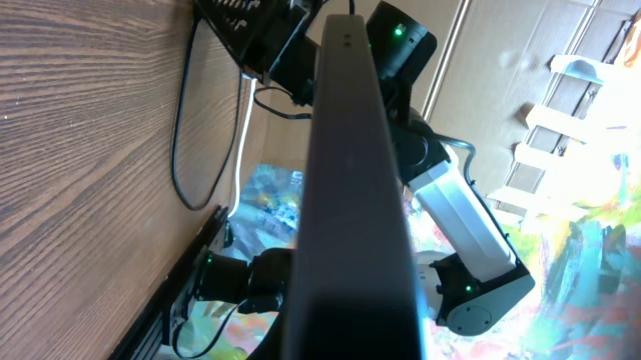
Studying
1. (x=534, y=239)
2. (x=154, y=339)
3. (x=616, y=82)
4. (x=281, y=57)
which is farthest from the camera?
(x=534, y=239)

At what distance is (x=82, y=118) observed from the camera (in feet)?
0.69

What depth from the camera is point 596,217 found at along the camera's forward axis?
3.379 ft

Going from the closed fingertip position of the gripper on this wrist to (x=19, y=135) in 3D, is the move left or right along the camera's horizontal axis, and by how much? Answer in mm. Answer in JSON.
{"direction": "left", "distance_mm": 156}

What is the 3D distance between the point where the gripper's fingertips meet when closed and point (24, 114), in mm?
183

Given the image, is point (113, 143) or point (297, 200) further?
point (297, 200)

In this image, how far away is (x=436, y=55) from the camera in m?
0.85

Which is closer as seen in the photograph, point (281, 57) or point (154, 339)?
point (281, 57)

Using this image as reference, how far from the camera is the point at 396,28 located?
29.8 centimetres

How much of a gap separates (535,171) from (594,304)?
610 millimetres

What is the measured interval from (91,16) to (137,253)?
219 millimetres

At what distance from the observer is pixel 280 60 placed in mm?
302

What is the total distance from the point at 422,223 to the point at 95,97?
1000 mm

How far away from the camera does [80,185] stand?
0.22 metres

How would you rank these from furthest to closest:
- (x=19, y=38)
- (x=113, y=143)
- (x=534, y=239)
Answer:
(x=534, y=239) → (x=113, y=143) → (x=19, y=38)

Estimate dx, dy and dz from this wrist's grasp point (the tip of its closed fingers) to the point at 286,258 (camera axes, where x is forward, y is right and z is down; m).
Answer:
(0.359, -0.047, 0.075)

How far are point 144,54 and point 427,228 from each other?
3.238ft

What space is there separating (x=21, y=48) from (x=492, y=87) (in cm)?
96.9

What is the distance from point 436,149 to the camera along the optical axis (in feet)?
1.11

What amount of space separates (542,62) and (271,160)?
79.6cm

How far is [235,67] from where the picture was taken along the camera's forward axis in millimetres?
518

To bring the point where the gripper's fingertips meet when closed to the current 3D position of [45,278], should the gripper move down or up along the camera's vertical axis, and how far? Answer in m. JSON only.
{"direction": "down", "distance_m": 0.029}

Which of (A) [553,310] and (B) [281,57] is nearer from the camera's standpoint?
(B) [281,57]

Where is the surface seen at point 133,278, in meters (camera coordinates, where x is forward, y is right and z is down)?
(0.328, -0.191, 0.100)

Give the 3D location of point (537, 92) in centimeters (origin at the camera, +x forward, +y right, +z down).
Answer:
(88.7, 59.4, -24.3)

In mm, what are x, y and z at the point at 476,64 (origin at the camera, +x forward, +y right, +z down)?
(860, 412, -309)

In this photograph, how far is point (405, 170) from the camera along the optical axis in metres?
0.35
